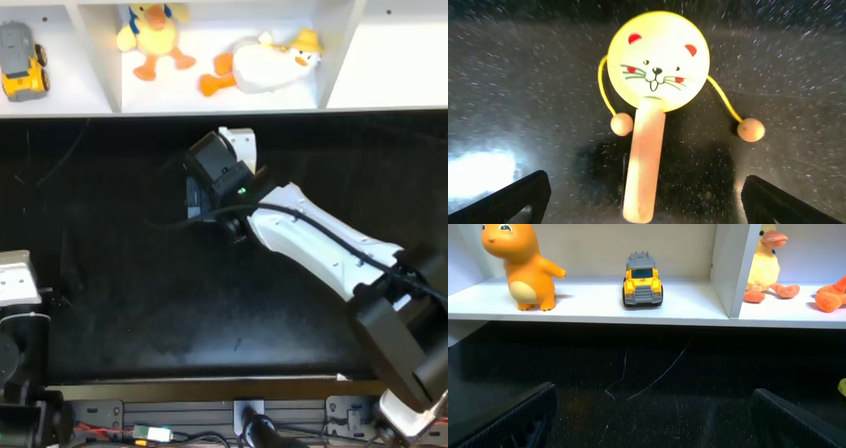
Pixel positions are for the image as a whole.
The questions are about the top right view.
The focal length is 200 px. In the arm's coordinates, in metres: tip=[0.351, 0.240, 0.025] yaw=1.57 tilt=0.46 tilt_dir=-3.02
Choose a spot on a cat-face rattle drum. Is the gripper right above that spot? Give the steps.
Cat-face rattle drum: at (658, 67)
Spot straight below the gripper: (647, 176)
Gap right in the image ≈ 0.004 m
Gap up in the image ≈ 0.052 m
Image right, in the arm's axes = (cos(yaw), sin(yaw)) = (cos(1.57), sin(1.57)) = (0.001, 1.000)
Image up, in the arm's axes = (-sin(yaw), cos(yaw)) = (-1.000, 0.001)
Move = gap right × image right + gap up × image up = 0.004 × (0.001, 1.000) + 0.052 × (-1.000, 0.001) = (-0.052, 0.004) m
New position = tip + move = (0.351, 0.240) + (-0.052, 0.004) = (0.299, 0.244) m
Distance to move = √((-0.052)² + 0.004²) = 0.052 m
Lined up (within 0.02 m)? 0.052 ≥ 0.02, so no
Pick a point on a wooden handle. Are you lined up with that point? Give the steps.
Wooden handle: at (642, 154)
Spot straight below the gripper: (647, 176)
Gap right in the image ≈ -0.002 m
Gap up in the image ≈ 0.011 m
Image right, in the arm's axes = (cos(yaw), sin(yaw)) = (cos(1.57), sin(1.57)) = (0.001, 1.000)
Image up, in the arm's axes = (-sin(yaw), cos(yaw)) = (-1.000, 0.001)
Move = gap right × image right + gap up × image up = -0.002 × (0.001, 1.000) + 0.011 × (-1.000, 0.001) = (-0.011, -0.002) m
New position = tip + move = (0.351, 0.240) + (-0.011, -0.002) = (0.340, 0.238) m
Distance to move = √((-0.011)² + (-0.002)²) = 0.011 m
Lined up (within 0.02 m)? 0.011 < 0.02, so yes
